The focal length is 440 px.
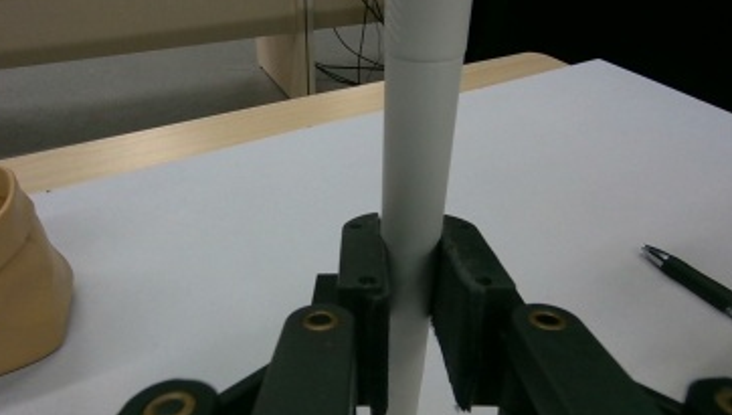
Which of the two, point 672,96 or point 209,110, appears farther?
point 209,110

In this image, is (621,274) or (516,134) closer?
(621,274)

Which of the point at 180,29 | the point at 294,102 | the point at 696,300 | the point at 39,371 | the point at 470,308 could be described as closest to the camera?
the point at 470,308

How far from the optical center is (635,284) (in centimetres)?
26.4

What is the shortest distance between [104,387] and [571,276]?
0.852ft

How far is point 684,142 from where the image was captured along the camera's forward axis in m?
0.405

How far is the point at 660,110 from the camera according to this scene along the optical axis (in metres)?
0.457

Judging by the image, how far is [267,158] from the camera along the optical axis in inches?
13.81

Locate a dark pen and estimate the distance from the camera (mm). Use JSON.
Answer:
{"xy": [718, 298], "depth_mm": 246}

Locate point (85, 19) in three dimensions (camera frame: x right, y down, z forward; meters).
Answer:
(-0.816, -0.548, 1.293)

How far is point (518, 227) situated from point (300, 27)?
4.904 ft

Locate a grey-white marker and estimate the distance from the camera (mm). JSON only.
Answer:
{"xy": [425, 130], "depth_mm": 73}

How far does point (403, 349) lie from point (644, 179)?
0.340 metres

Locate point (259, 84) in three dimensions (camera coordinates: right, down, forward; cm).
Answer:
(-48.9, -56.8, 204.6)

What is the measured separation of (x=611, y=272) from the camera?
0.271 metres

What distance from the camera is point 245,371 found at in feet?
0.685

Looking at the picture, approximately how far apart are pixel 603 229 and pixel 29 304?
1.095 feet

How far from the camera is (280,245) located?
0.277m

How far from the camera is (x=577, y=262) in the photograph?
277 millimetres
